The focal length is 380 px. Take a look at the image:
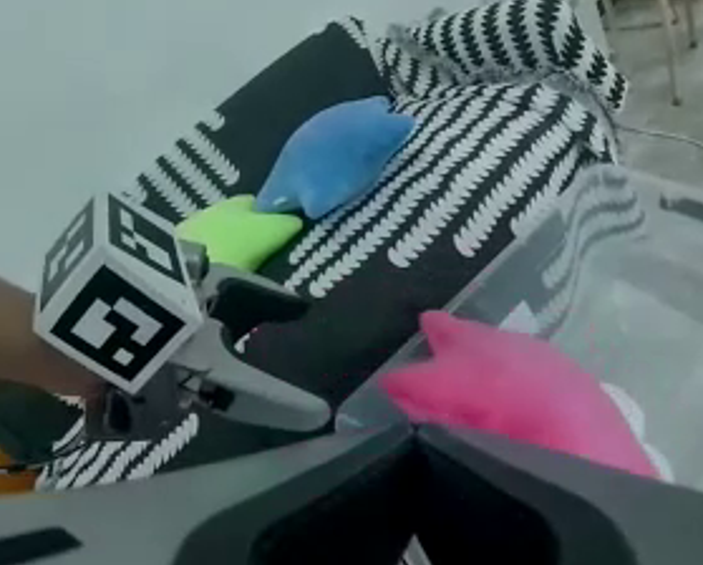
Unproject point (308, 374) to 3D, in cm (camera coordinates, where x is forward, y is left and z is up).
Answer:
(57.4, 6.4, -13.5)

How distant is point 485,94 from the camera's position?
701mm

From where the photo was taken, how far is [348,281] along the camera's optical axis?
0.60 meters

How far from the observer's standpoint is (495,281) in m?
0.58

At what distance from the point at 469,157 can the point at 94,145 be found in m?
0.90

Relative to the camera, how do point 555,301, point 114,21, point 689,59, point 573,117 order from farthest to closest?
point 689,59 > point 114,21 > point 555,301 > point 573,117

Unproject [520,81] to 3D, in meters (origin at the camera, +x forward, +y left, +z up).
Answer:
(0.644, -0.321, 0.393)

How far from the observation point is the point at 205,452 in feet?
1.88

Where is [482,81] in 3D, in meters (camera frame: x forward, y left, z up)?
(0.739, -0.276, 0.438)

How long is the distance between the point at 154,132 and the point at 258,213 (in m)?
0.43

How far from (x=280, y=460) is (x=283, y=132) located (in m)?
0.99

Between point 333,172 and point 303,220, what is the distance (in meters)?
0.17

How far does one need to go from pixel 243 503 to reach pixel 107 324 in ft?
0.52

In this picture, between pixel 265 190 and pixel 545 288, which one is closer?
pixel 545 288

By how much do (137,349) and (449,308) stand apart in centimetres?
45.2

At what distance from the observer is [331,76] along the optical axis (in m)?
0.97

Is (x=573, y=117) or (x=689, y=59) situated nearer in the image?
(x=573, y=117)

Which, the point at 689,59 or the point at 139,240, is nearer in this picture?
the point at 139,240

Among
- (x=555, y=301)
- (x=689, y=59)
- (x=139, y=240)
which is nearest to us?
(x=139, y=240)

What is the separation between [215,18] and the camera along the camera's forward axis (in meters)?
0.88

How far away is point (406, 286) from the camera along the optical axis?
574 millimetres

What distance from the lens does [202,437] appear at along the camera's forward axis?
59.4 cm

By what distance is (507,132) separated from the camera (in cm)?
61.2
